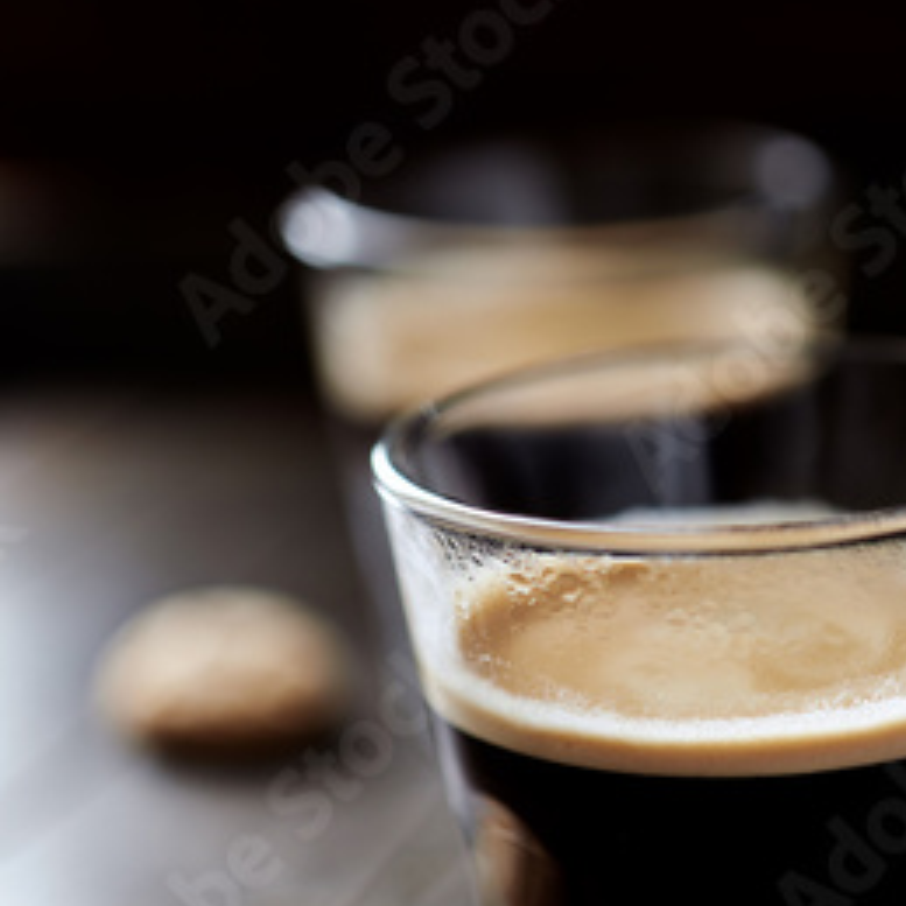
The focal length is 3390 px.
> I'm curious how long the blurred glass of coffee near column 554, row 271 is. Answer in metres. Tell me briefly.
Best guess, 0.075 m.
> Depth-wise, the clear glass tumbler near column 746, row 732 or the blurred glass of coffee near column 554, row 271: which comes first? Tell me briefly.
The clear glass tumbler, by the look of it.
